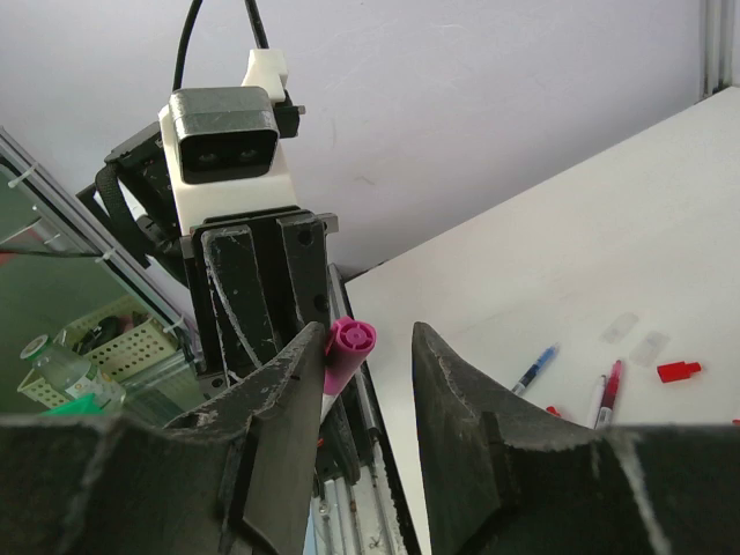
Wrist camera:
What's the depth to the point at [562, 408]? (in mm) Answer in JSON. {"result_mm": 448}
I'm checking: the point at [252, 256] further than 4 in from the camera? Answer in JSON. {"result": true}
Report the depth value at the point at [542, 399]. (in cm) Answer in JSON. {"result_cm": 46.3}
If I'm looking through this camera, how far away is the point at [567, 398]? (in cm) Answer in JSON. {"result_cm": 45.3}
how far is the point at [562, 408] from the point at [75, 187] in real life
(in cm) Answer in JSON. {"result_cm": 71.5}
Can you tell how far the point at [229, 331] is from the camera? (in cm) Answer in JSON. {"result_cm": 22.0}
